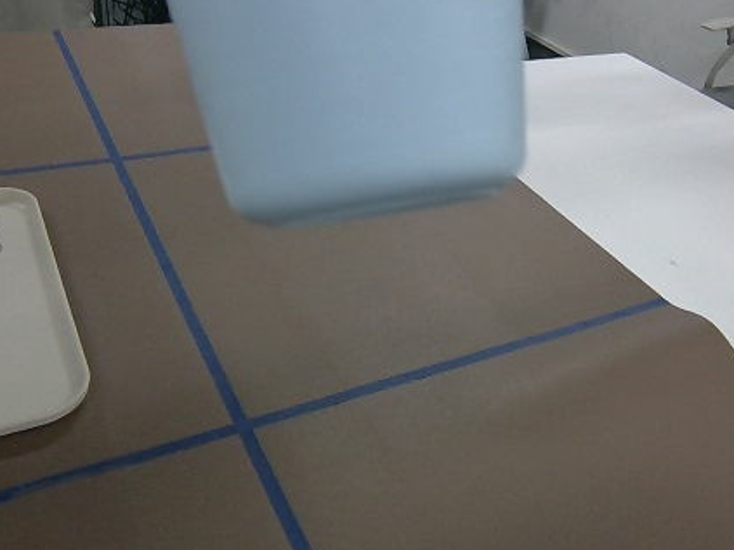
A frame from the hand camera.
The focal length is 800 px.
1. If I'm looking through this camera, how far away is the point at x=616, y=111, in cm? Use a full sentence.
From the viewpoint of this photo, the point at x=616, y=111 is 134.5 cm away.
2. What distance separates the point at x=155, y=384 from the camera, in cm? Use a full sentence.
The photo places the point at x=155, y=384 at a depth of 58.8 cm.
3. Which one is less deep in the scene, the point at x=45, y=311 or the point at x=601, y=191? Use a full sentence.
Of the point at x=45, y=311 and the point at x=601, y=191, the one in front from the camera's view is the point at x=45, y=311.
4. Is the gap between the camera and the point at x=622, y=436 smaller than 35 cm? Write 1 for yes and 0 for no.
0
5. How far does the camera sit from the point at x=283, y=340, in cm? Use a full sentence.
The distance between the lens and the point at x=283, y=340 is 63.5 cm.
